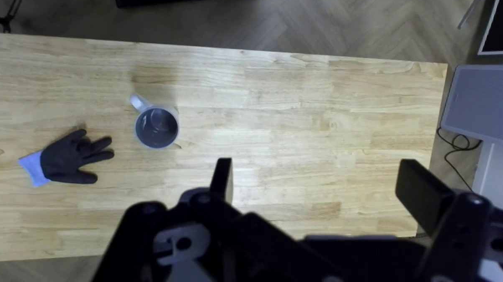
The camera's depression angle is 73°.
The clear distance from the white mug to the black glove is 0.09 m.
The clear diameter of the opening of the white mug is 0.07 m.
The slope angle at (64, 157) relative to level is 3°.
